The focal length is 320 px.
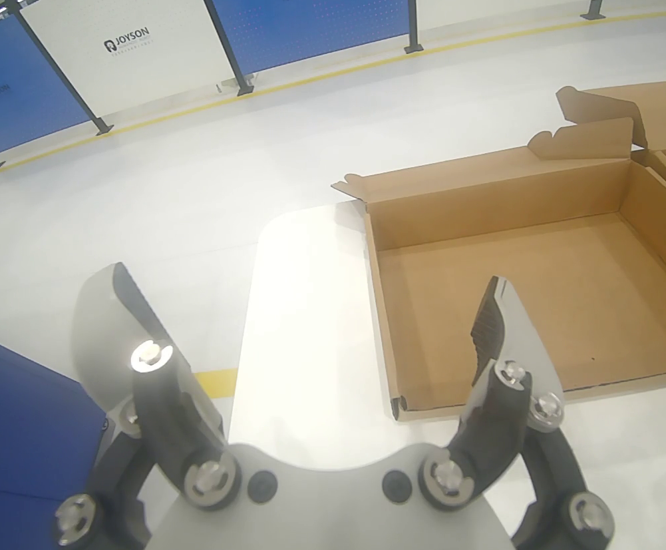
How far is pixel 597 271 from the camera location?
33.2 cm

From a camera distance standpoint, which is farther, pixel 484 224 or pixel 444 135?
pixel 444 135

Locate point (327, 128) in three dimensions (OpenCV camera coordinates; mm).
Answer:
(-41, -1003, 2151)

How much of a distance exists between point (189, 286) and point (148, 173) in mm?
1356

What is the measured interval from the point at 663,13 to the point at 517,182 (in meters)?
3.868

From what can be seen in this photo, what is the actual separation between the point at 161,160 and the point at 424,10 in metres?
2.445

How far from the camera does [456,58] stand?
94.18 inches

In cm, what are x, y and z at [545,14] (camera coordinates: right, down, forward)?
(181.0, -221.3, 246.6)

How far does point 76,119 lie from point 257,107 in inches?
81.08

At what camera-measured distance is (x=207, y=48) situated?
8.926ft

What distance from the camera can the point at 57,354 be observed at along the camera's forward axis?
1.425 meters

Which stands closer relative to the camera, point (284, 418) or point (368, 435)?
point (368, 435)

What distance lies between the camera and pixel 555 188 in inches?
14.19

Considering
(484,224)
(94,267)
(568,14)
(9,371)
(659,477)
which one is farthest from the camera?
(568,14)

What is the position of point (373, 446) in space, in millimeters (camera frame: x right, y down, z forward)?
(37, 155, 288)

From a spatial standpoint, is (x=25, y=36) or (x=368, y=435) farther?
(x=25, y=36)

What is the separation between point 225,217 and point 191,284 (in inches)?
18.09

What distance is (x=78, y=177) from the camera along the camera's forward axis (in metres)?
2.588

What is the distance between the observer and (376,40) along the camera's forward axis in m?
2.659

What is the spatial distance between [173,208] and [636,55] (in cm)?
326.1

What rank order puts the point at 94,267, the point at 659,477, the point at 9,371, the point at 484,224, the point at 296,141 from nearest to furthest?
the point at 659,477 → the point at 484,224 → the point at 9,371 → the point at 94,267 → the point at 296,141

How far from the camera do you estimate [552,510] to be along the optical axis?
65mm

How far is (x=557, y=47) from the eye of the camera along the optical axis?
2.179 meters
